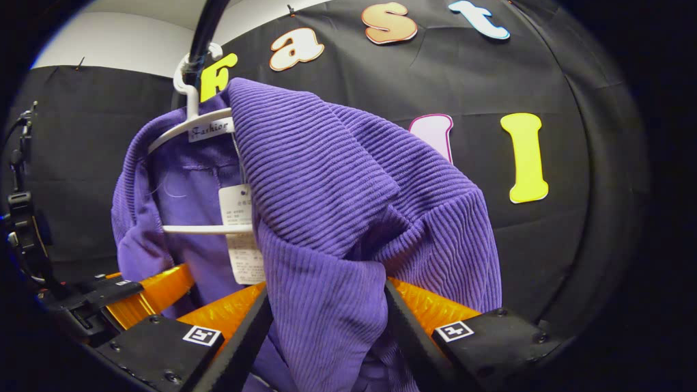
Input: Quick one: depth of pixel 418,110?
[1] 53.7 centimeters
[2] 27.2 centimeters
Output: [1]
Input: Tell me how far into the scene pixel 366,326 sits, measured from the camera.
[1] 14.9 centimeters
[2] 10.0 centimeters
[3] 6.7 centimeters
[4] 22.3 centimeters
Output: [2]
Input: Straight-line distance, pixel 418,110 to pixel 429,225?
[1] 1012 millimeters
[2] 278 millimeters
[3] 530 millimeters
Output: [3]
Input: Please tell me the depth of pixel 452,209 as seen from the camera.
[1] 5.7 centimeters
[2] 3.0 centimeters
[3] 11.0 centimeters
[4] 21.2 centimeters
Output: [3]
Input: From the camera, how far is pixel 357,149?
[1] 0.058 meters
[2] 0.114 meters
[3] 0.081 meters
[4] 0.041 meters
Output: [2]
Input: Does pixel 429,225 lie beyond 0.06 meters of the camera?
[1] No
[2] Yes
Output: [2]
